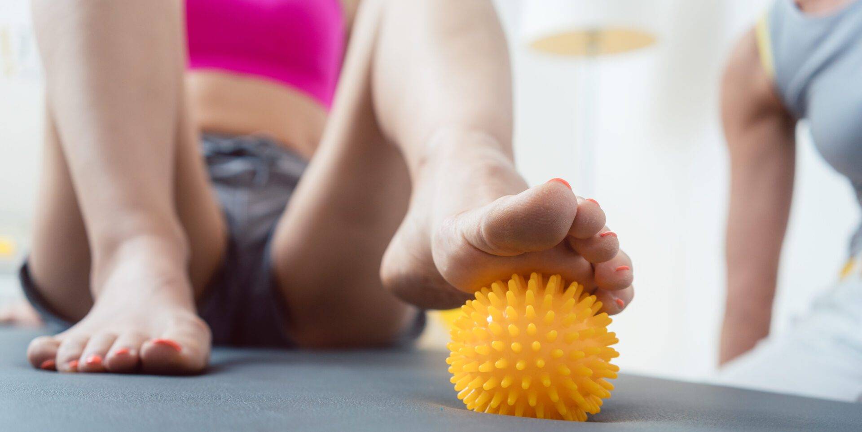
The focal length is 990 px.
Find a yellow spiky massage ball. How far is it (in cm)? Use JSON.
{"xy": [534, 351], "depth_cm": 52.5}
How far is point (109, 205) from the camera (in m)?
0.756
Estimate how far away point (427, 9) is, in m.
0.756
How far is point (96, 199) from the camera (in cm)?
75.8
